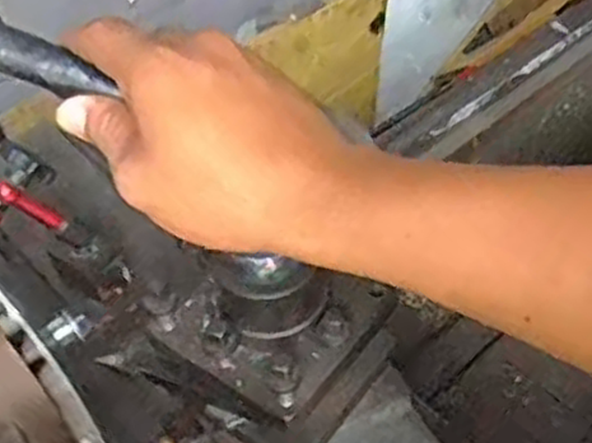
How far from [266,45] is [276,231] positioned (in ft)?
2.22

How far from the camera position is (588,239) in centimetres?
28.1

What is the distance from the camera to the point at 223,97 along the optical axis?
1.122 ft

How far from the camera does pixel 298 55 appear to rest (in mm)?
1030

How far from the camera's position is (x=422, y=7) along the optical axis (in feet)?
4.24

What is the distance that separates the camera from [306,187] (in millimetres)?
334

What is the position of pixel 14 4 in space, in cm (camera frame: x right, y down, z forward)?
(-28.1, -21.9, 87.1)

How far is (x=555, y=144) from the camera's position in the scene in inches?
39.87

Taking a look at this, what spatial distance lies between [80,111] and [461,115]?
0.55 meters

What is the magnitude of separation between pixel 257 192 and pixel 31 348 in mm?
156

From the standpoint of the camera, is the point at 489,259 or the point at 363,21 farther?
the point at 363,21

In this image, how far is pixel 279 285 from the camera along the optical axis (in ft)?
1.32

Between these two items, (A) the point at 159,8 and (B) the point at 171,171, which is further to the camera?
(A) the point at 159,8

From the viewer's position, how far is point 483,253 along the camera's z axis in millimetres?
301

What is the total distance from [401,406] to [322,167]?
0.20 meters

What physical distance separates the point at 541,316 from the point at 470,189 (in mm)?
55

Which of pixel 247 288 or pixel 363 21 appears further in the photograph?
pixel 363 21

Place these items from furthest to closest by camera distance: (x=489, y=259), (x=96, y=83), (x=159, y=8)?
(x=159, y=8) > (x=96, y=83) > (x=489, y=259)

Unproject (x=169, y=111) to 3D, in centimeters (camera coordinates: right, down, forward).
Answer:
(-5.0, -4.5, 34.4)

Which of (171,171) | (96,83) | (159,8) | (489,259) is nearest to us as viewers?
(489,259)

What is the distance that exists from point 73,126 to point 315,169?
0.12 metres

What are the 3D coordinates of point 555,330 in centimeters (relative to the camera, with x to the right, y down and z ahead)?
(9.8, 4.1, 30.2)

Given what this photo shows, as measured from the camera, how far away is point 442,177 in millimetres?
324
